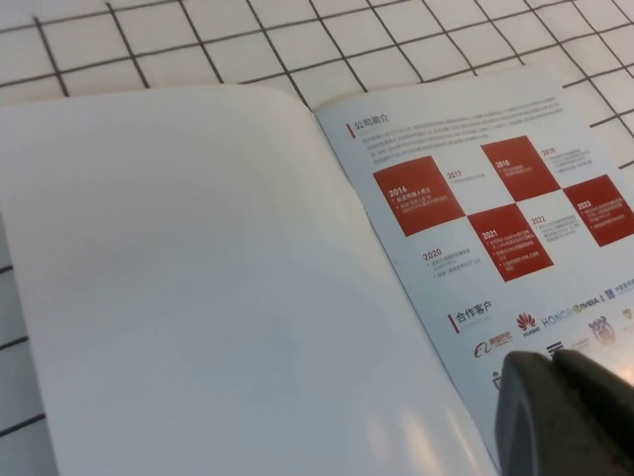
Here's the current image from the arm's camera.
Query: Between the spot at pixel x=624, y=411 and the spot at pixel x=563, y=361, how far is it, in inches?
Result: approximately 0.7 in
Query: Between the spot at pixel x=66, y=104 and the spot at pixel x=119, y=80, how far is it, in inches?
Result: approximately 2.0 in
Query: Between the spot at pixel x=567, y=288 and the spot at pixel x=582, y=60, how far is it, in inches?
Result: approximately 9.5 in
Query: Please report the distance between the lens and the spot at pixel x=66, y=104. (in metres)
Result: approximately 0.388 m
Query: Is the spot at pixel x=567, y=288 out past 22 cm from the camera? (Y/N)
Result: Y
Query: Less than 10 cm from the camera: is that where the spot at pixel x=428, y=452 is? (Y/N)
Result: N
